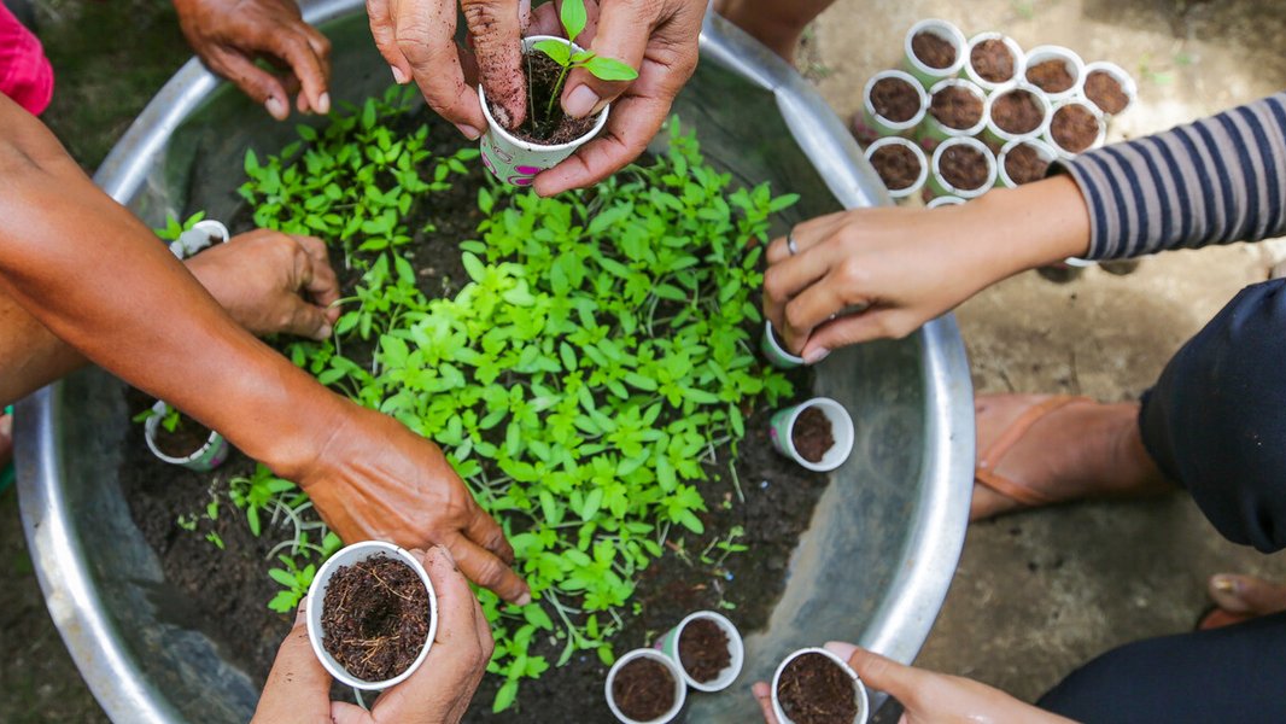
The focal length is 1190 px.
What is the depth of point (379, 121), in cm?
76.2
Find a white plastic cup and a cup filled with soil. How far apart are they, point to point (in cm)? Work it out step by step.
White plastic cup: at (521, 151), depth ≈ 50.5 cm
Cup filled with soil: at (538, 121), depth ≈ 53.6 cm
Offset across the image ≈ 2.1 cm
Depth offset = 53.6 − 50.5 = 3.1 cm
Distance = √(offset across the image² + depth offset²) = √(2.1² + 3.1²) = 3.7 cm
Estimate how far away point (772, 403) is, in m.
0.714
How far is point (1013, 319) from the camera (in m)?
0.942
